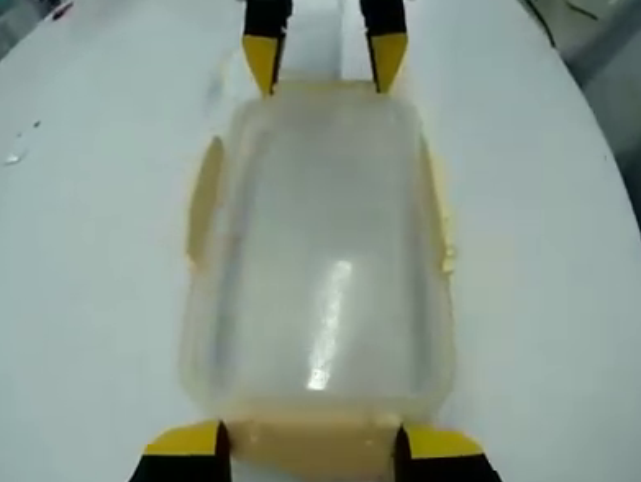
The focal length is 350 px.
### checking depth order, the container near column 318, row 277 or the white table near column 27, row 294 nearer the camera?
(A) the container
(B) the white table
(A)

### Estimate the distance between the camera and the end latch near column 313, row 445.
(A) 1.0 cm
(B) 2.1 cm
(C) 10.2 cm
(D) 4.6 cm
(C)

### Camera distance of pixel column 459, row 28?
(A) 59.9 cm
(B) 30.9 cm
(B)

